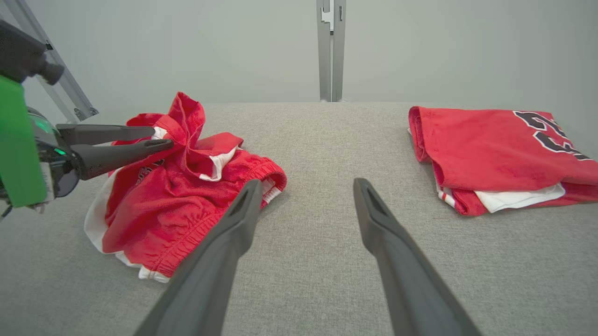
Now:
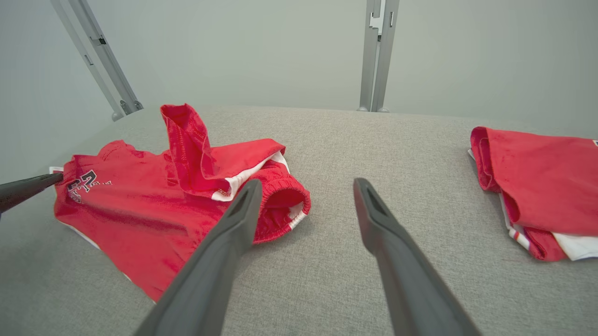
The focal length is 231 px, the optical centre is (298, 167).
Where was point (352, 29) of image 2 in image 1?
[305, 24]
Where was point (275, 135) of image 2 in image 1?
[232, 129]
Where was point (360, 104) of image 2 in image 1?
[321, 97]
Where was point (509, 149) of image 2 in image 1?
[439, 124]
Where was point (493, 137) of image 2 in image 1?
[424, 115]
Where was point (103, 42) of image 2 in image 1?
[50, 47]
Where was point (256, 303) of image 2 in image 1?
hidden
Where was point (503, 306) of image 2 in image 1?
[433, 257]
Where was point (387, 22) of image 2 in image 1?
[337, 17]
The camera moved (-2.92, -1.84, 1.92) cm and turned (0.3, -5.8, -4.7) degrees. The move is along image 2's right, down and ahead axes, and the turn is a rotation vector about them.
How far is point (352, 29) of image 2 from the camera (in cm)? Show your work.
Match in image 1: (305, 24)
Lens distortion: small
Corrected for the turn = (305, 24) rotated by (-0.3, 5.8, 4.7) degrees = (340, 26)
Disparity in x = 340 - 352 = -12 px
Pixels from centre = 340 - 298 = 42 px
Depth = (focal length * move right - pixels from centre * move ahead) / disparity = (231 * (-2.92) - 42 * 1.92) / (-12) = (-674.52 - 80.64) / (-12) = -755.16 / (-12) = 62.9 cm
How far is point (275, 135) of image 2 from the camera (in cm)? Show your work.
Match in image 1: (232, 129)
Lens distortion: small
Corrected for the turn = (232, 129) rotated by (-0.3, 5.8, 4.7) degrees = (260, 127)
Disparity in x = 260 - 275 = -15 px
Pixels from centre = 260 - 298 = -38 px
Depth = (focal length * move right - pixels from centre * move ahead) / disparity = (231 * (-2.92) - (-38) * 1.92) / (-15) = (-674.52 - (-72.96)) / (-15) = -601.56 / (-15) = 40.1 cm
